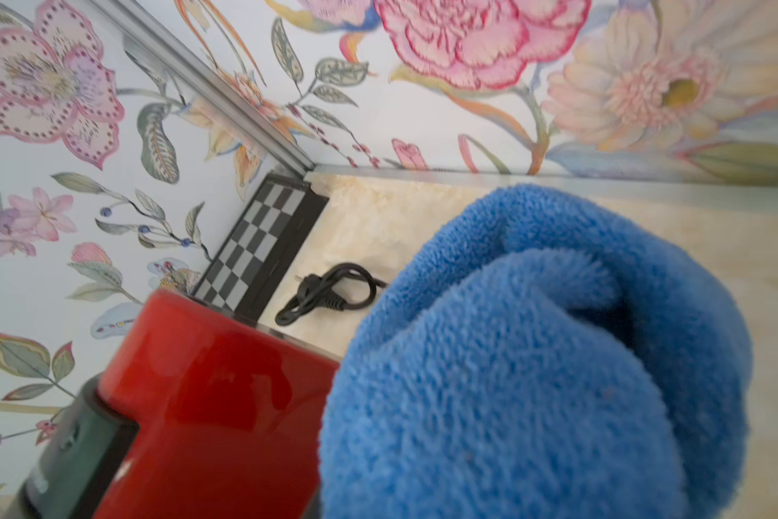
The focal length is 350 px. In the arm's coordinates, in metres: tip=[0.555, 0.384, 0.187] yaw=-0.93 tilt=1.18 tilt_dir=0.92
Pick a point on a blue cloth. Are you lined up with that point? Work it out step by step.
Blue cloth: at (454, 492)
Going straight down, the gripper lands at: (564, 503)
Offset right in the picture ≈ 0.032 m, ignoring height (the point only appears left of the landing spot because of the viewpoint)
Offset up in the picture ≈ -0.010 m, ignoring height (the point only appears above the landing spot because of the viewpoint)
Picture right, in the arm's axes = (cos(yaw), sin(yaw)) = (cos(-0.93), sin(-0.93)) = (0.598, -0.802)
Picture up, in the arm's axes = (-sin(yaw), cos(yaw)) = (0.802, 0.598)
Move = offset right * picture right + offset up * picture up = 0.032 * (0.598, -0.802) + (-0.010) * (0.802, 0.598) = (0.011, -0.032) m
Target = tip + move = (0.555, 0.384) + (0.011, -0.032) = (0.566, 0.352) m
Length of the move = sqrt(0.011^2 + (-0.032)^2) = 0.034 m
Lined up (within 0.02 m)? 0.034 >= 0.02, so no
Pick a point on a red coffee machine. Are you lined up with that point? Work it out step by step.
Red coffee machine: at (168, 492)
Going straight down, the gripper lands at: (564, 503)
Offset right in the picture ≈ -0.147 m
Offset up in the picture ≈ 0.000 m
Picture right, in the arm's axes = (cos(yaw), sin(yaw)) = (cos(-0.93), sin(-0.93)) = (0.598, -0.802)
Picture up, in the arm's axes = (-sin(yaw), cos(yaw)) = (0.802, 0.598)
Move = offset right * picture right + offset up * picture up = -0.147 * (0.598, -0.802) + 0.000 * (0.802, 0.598) = (-0.088, 0.118) m
Target = tip + move = (0.555, 0.384) + (-0.088, 0.118) = (0.467, 0.502) m
Length of the move = sqrt((-0.088)^2 + 0.118^2) = 0.147 m
Lined up (within 0.02 m)? 0.147 >= 0.02, so no
